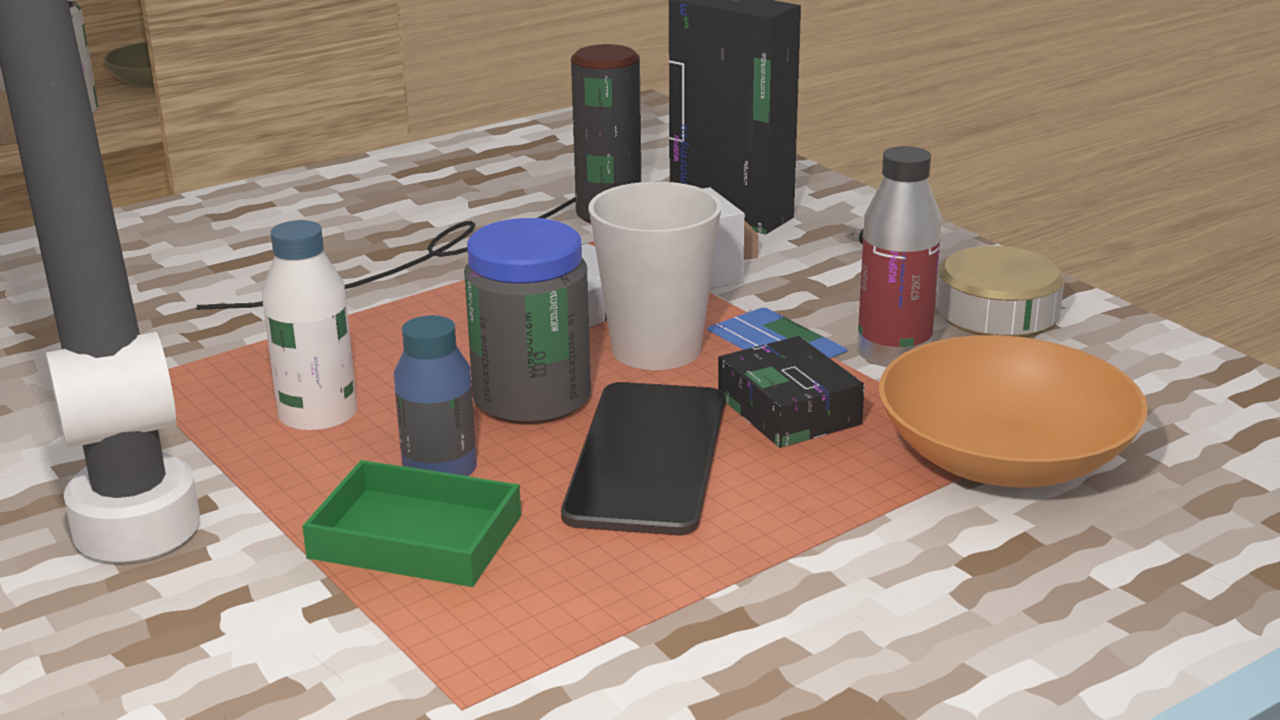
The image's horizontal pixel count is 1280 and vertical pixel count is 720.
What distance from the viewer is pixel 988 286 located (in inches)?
42.61

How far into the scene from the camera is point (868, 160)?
3696 millimetres

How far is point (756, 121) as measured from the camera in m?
1.218

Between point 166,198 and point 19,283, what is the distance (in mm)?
179

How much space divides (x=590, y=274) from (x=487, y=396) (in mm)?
167

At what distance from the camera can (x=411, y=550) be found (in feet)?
2.763

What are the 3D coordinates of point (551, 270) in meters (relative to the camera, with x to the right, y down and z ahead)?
(-0.052, -0.053, 0.947)

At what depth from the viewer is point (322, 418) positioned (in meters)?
0.988

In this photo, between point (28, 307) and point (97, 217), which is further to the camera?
point (28, 307)

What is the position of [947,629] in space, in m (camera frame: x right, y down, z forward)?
(0.154, 0.135, 0.806)

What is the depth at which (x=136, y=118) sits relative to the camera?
1.868m

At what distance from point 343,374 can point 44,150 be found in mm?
232

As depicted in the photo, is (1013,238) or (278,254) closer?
(278,254)

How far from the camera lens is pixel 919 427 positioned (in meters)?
0.962

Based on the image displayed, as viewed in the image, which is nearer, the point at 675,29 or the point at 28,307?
the point at 28,307

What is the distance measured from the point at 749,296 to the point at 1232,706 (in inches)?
24.19

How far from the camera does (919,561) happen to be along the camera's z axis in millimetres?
859
